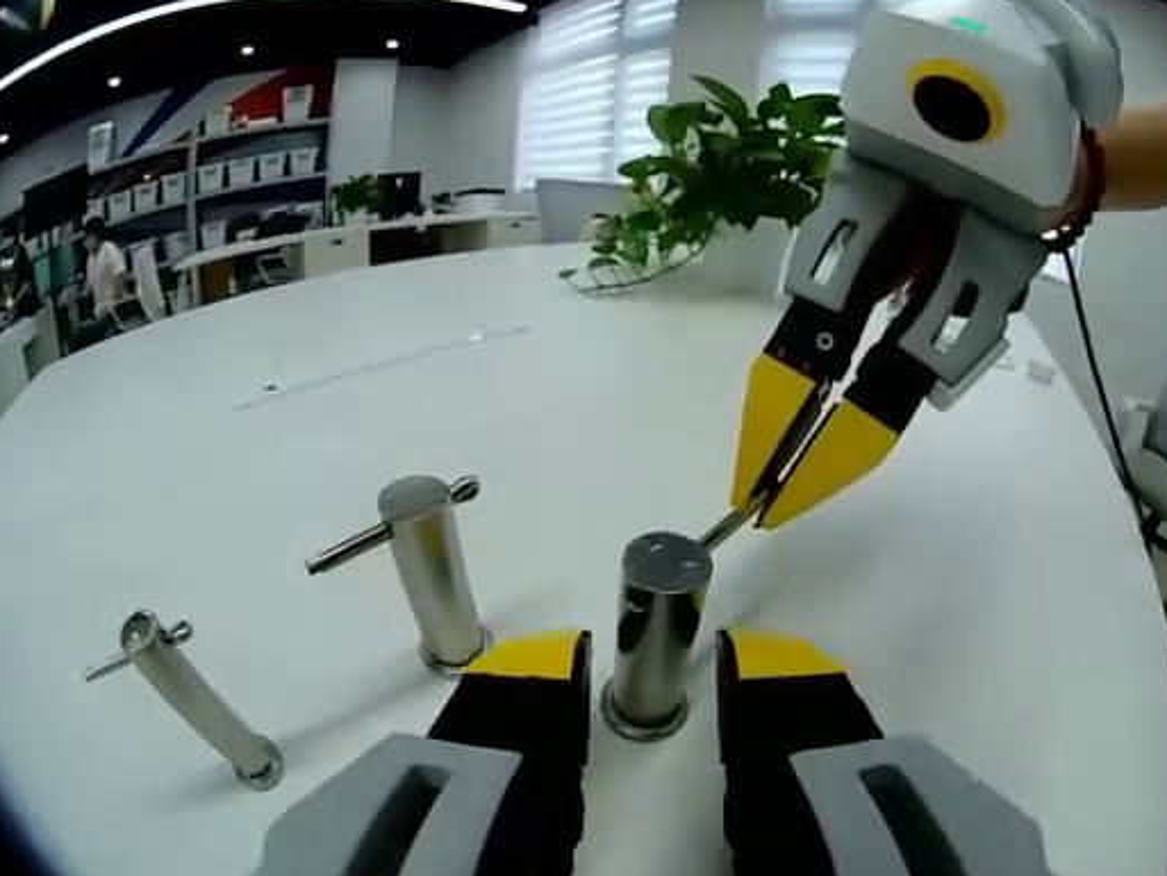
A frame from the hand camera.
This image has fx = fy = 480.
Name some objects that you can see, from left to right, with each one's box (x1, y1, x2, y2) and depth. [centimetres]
white storage box: [282, 84, 314, 123], 311.4 cm
white storage box: [289, 148, 318, 175], 344.5 cm
metal cylinder: [378, 476, 491, 673], 10.4 cm
black computer monitor: [378, 171, 421, 218], 300.1 cm
gray office chair: [535, 180, 630, 243], 154.8 cm
green potted plant: [560, 77, 844, 291], 62.7 cm
metal cylinder: [601, 532, 712, 742], 9.4 cm

